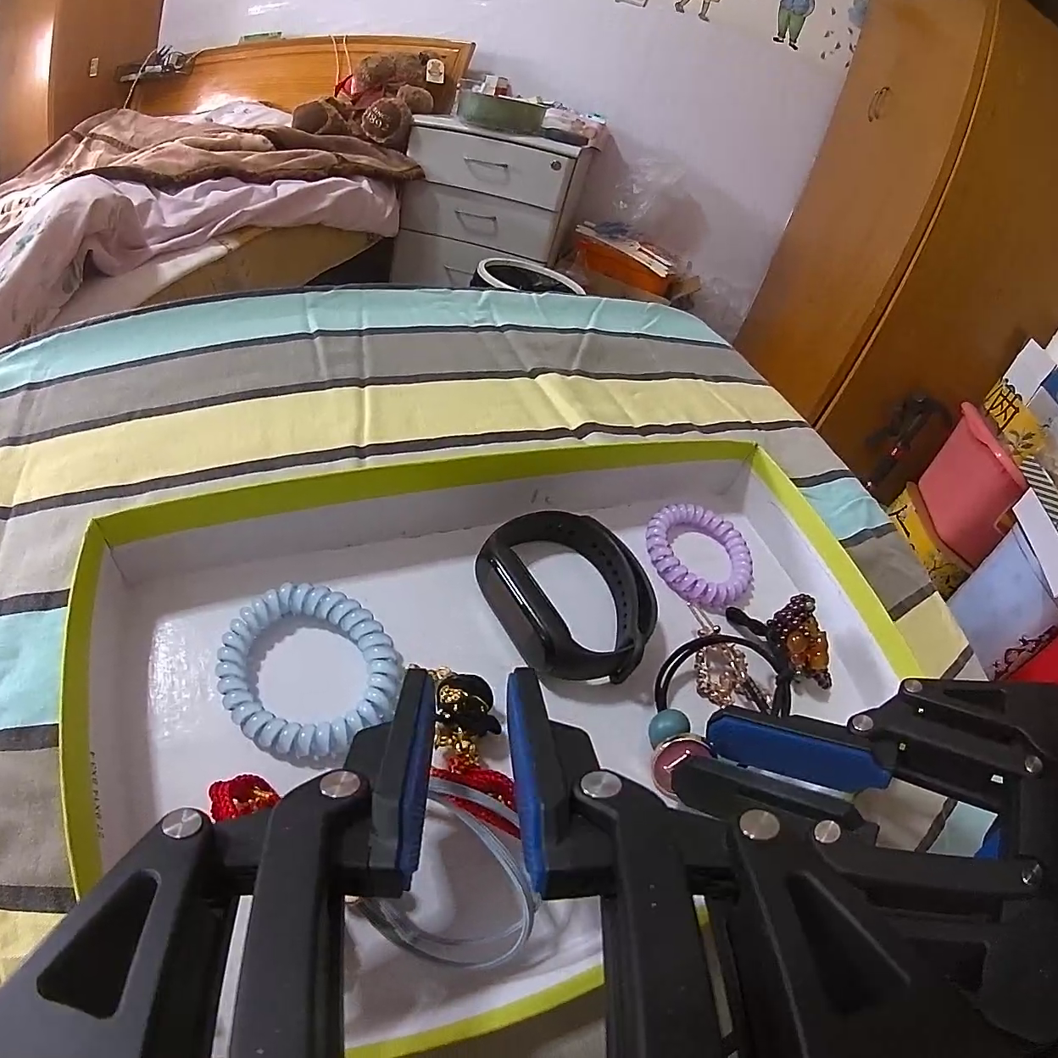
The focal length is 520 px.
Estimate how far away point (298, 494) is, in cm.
15.7
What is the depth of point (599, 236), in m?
1.237
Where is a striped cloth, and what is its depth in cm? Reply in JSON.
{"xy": [88, 420], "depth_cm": 19.7}
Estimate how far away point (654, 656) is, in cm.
17.3
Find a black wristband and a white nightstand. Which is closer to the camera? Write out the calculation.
Black wristband: pixel (516, 600), depth ≈ 15.7 cm
White nightstand: pixel (492, 191), depth ≈ 99.1 cm
Compare the depths: 15.7 < 99.1
Closer: black wristband
